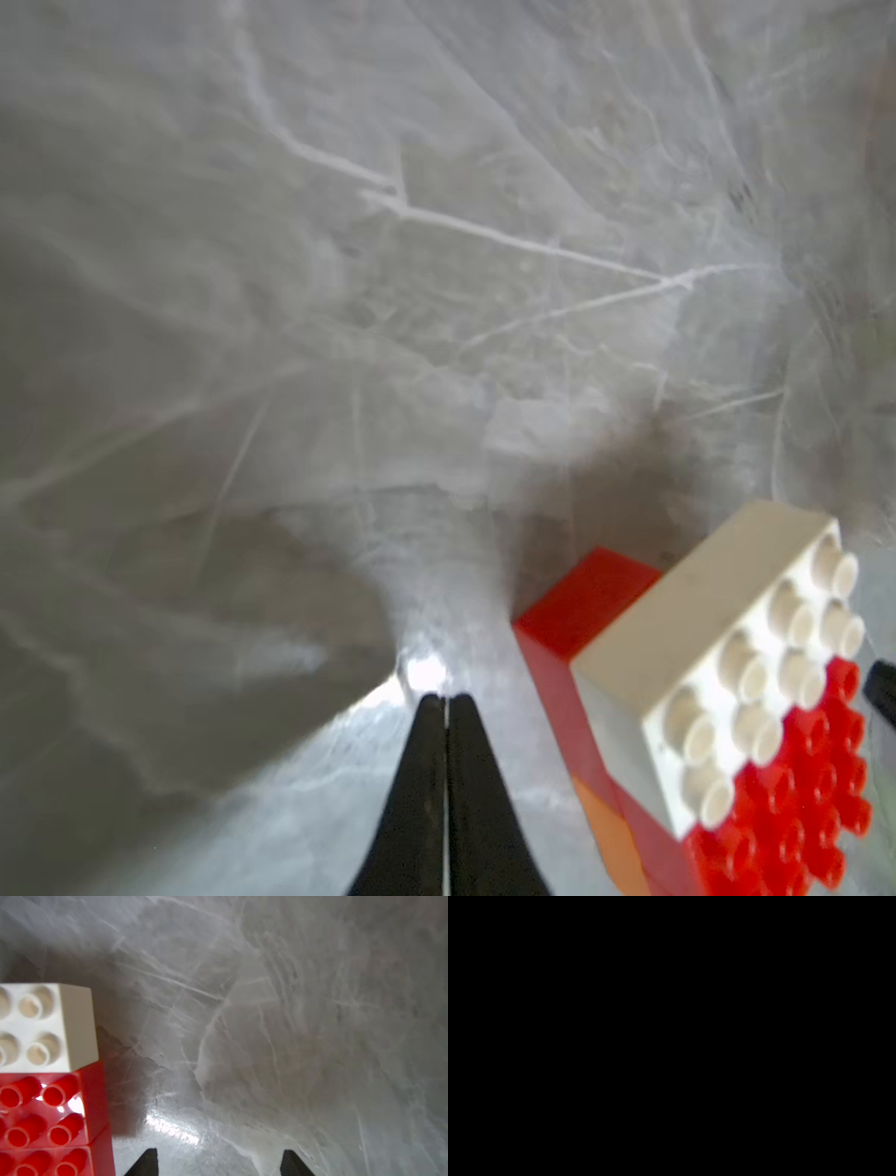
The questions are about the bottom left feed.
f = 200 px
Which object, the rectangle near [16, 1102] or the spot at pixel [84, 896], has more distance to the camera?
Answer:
The spot at pixel [84, 896]
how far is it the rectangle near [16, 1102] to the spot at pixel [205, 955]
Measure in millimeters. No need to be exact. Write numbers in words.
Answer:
One hundred six millimetres
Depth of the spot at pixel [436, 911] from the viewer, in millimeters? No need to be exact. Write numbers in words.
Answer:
One hundred twenty-three millimetres
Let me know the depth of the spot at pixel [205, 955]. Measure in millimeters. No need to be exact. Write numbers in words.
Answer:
One hundred fifteen millimetres
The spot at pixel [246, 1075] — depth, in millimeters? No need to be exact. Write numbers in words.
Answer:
One hundred twenty-five millimetres
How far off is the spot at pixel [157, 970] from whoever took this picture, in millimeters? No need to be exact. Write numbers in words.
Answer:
One hundred fourteen millimetres
